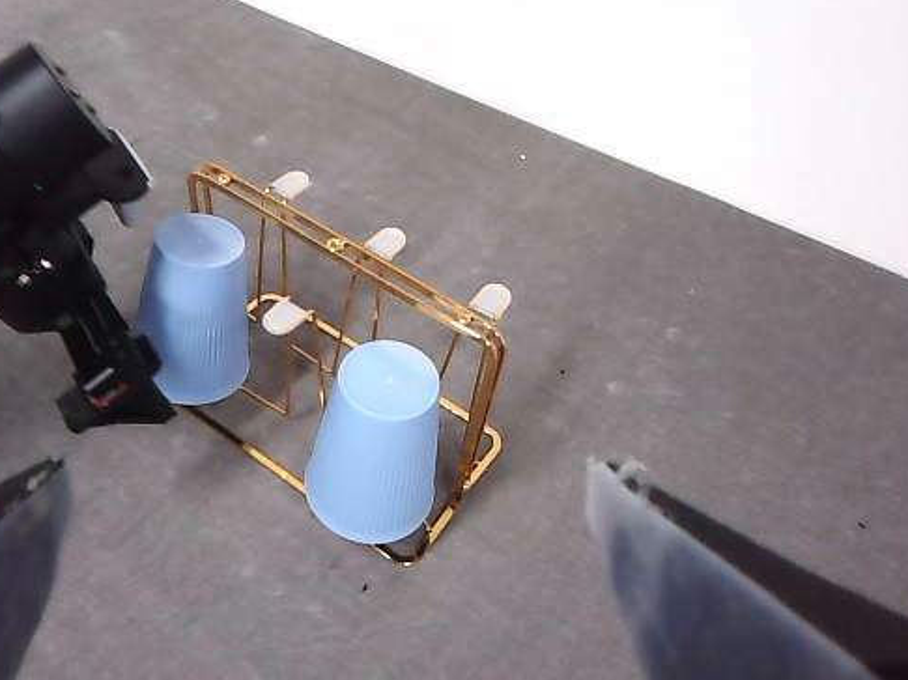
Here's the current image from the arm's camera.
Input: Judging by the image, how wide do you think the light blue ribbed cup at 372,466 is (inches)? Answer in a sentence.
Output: The physical width of the light blue ribbed cup at 372,466 comes out to 2.7 inches.
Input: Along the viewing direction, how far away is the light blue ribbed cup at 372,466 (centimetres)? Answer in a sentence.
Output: The light blue ribbed cup at 372,466 is at a depth of 45.8 centimetres.
